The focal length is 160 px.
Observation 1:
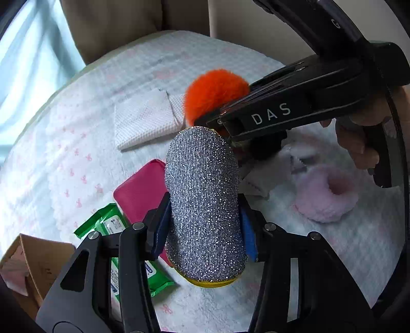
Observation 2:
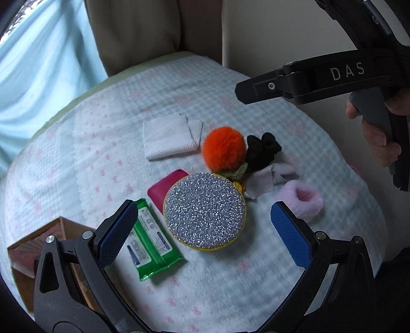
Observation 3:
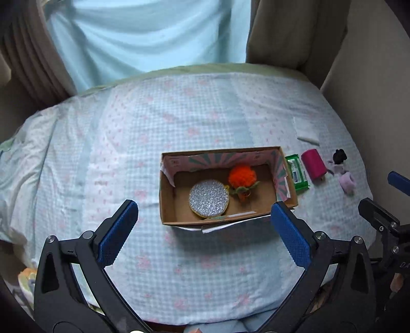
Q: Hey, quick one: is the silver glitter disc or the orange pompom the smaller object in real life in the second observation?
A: The orange pompom.
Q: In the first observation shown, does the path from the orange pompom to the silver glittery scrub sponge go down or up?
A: Down.
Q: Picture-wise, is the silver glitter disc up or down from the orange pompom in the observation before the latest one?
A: Down.
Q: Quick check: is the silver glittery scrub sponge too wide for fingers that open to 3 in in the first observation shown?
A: No.
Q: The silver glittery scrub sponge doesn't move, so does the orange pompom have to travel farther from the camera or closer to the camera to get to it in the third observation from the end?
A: Closer.
